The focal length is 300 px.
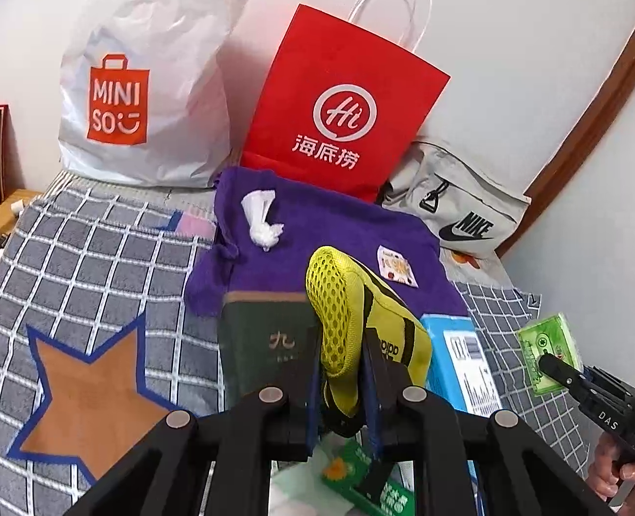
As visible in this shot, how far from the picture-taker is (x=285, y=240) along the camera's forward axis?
0.392 metres

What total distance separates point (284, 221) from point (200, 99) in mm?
201

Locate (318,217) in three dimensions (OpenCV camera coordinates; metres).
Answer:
(0.002, -0.060, 0.451)

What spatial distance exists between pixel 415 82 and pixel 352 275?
0.354 m

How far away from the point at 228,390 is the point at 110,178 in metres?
0.302

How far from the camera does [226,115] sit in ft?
1.175

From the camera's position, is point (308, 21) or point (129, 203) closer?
point (308, 21)

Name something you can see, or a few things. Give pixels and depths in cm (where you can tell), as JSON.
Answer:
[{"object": "yellow pouch", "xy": [360, 312]}, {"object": "white bag", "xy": [149, 67], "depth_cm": 21.6}]

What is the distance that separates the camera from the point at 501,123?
52.4 cm

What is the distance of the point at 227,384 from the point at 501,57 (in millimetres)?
676

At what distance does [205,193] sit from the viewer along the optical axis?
15.60 inches

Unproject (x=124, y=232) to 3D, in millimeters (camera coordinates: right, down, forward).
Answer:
(-223, -29, 297)

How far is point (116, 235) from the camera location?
0.947 feet

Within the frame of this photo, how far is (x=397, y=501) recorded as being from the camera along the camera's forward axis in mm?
209

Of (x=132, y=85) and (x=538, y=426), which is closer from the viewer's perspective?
(x=132, y=85)

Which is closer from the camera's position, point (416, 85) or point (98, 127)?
point (98, 127)

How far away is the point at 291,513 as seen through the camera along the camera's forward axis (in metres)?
0.177

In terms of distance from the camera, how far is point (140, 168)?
310mm
